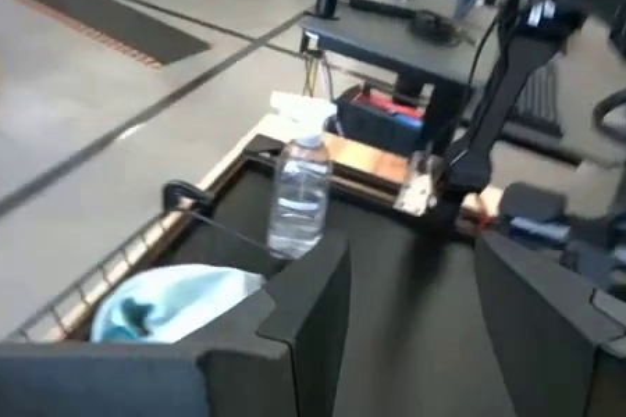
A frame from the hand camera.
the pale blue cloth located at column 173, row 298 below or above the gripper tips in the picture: Below.
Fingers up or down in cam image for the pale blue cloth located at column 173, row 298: Down.
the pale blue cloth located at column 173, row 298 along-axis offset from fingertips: 30.2 cm.
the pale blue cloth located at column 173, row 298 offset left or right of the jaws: 22.3 cm left.
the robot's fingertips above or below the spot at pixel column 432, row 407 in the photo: Above.
